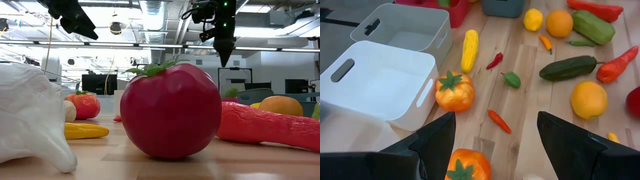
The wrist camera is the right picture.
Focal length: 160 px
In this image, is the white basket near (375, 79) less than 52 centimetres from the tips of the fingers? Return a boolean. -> True
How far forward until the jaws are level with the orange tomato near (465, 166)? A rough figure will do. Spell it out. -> Seven centimetres
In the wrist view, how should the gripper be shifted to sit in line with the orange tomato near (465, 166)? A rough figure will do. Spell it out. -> Left: three centimetres, down: eleven centimetres
